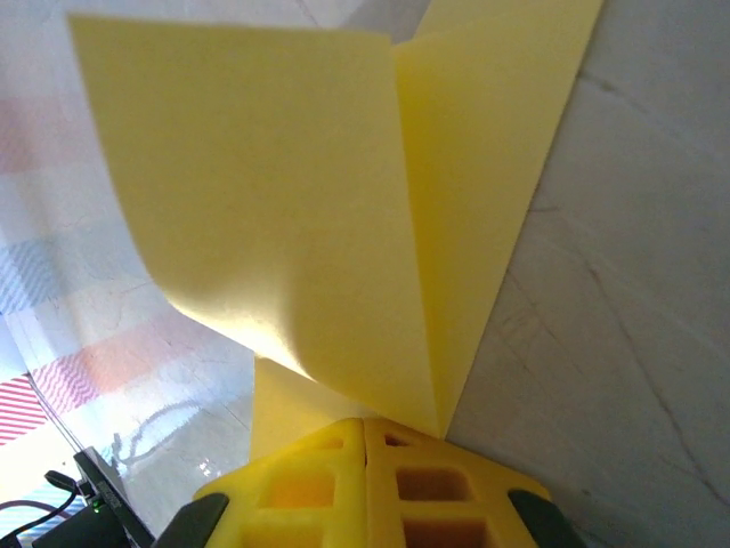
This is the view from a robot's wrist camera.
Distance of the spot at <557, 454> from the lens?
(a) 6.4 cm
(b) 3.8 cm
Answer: a
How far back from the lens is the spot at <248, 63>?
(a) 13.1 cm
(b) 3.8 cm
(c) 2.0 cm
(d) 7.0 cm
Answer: d
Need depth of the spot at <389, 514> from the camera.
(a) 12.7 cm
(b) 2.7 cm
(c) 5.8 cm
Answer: c
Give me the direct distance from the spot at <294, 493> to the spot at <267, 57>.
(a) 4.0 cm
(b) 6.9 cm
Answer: b
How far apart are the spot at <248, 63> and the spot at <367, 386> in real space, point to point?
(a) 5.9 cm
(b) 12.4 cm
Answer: a
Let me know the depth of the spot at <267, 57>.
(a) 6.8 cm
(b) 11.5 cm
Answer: a
